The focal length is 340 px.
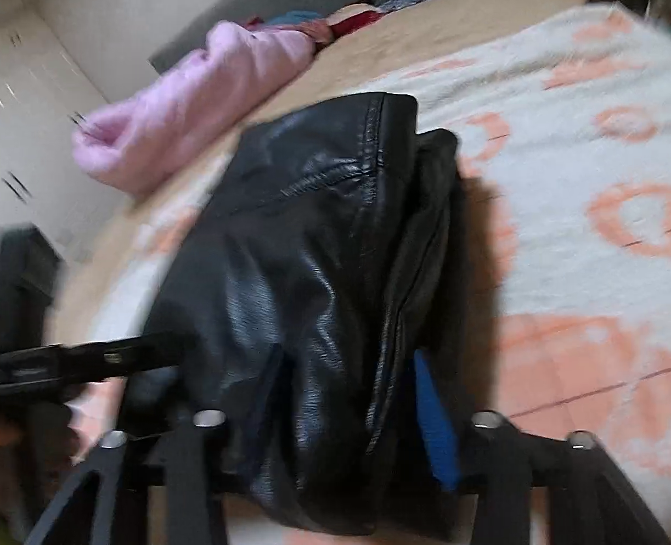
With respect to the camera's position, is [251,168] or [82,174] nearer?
[251,168]

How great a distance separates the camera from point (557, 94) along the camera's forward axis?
0.840 feet

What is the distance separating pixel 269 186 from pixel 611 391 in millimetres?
221

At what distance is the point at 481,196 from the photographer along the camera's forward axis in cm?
23.3

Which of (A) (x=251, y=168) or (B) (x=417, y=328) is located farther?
(A) (x=251, y=168)

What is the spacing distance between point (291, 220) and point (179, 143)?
0.98 meters

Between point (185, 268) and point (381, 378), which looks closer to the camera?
point (381, 378)

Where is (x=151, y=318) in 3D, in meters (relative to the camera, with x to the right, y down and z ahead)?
(-0.120, 0.029, 0.195)

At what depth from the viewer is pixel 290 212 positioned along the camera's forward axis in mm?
172

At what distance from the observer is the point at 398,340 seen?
4.73 inches

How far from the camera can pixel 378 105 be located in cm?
18.6

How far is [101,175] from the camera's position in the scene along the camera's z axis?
900mm

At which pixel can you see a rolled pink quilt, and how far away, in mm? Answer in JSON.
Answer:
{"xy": [187, 97], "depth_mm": 844}

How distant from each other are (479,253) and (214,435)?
0.19 metres

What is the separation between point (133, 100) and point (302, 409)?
4.485 ft

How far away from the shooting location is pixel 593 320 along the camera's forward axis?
0.13 m

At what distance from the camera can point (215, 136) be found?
949 millimetres

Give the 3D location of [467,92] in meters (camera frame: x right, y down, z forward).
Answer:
(0.156, -0.216, 0.340)
